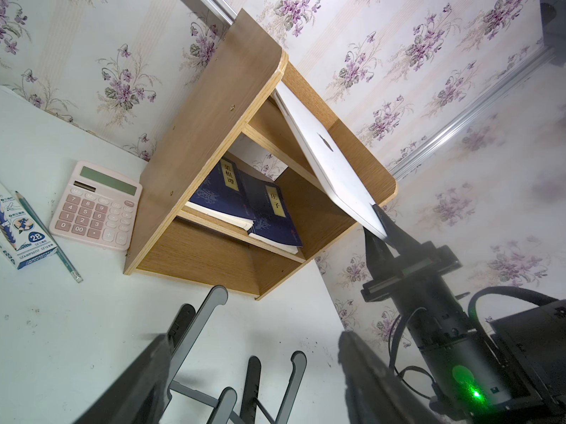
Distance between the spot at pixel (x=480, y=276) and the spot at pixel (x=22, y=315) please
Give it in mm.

about 1014 mm

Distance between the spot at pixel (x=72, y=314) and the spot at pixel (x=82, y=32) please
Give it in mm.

about 500 mm

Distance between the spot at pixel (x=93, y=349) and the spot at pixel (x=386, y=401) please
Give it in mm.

about 390 mm

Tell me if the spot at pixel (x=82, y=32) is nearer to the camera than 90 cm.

yep

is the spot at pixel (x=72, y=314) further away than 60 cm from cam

nope

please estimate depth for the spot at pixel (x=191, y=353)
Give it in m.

about 0.397 m

